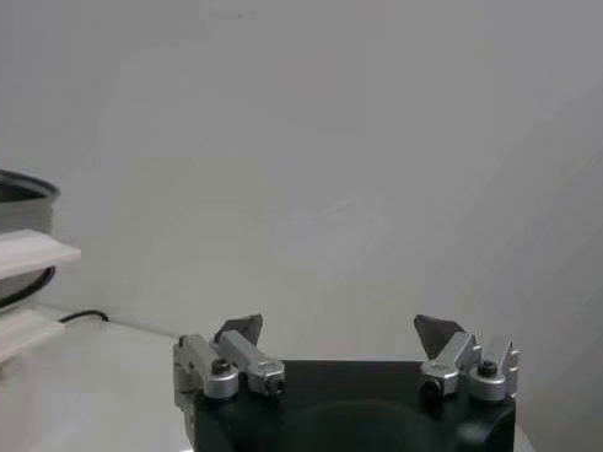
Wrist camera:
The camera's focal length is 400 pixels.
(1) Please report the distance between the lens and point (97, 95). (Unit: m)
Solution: I'd estimate 0.589 metres.
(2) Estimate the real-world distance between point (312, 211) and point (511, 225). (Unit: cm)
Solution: Around 25.2 centimetres.
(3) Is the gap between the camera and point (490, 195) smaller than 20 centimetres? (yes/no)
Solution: no
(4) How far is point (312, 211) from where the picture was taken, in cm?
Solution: Roughly 53.6 centimetres.
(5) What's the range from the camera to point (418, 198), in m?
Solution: The camera is 0.505 metres from point (418, 198).
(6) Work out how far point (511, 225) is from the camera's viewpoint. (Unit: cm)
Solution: I'd say 48.8 centimetres.
